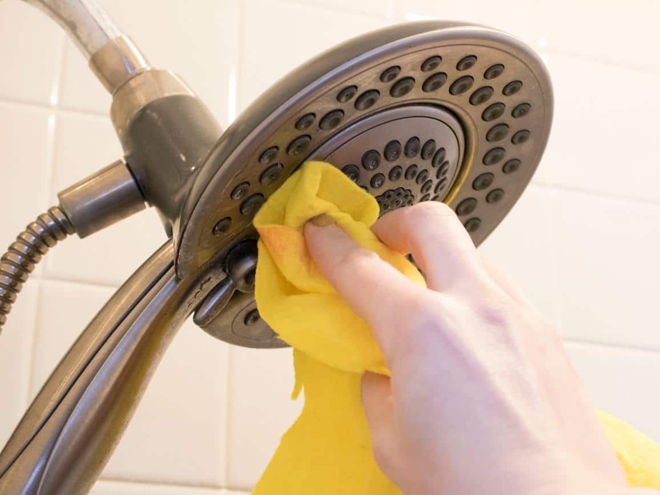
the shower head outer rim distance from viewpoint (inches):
19.4
